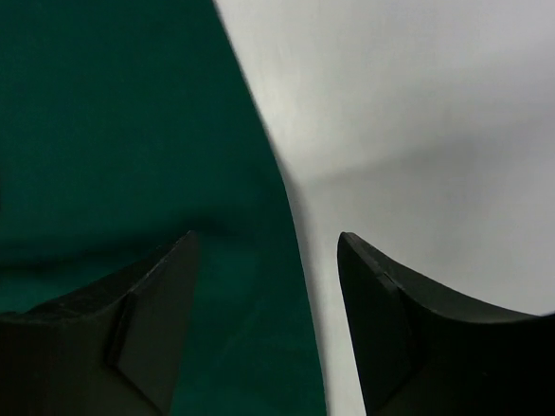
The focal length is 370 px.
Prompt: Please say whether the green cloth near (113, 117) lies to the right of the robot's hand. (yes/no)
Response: No.

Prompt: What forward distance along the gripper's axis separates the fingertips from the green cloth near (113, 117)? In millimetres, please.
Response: About 112 millimetres.

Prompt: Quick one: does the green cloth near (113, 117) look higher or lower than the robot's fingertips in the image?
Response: Higher.

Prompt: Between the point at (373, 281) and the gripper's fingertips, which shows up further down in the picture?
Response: The point at (373, 281).

